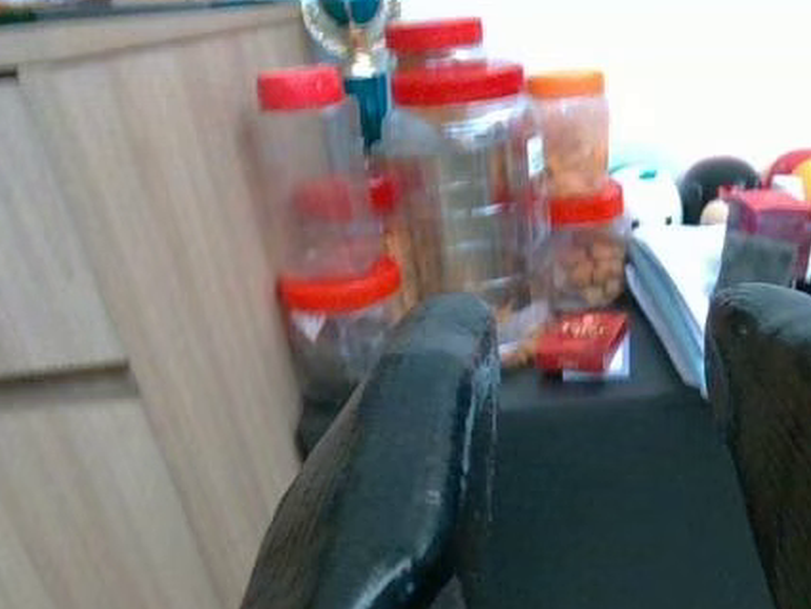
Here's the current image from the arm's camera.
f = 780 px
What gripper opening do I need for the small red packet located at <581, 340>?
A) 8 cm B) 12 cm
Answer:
A
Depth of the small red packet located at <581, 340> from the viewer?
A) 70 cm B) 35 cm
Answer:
A
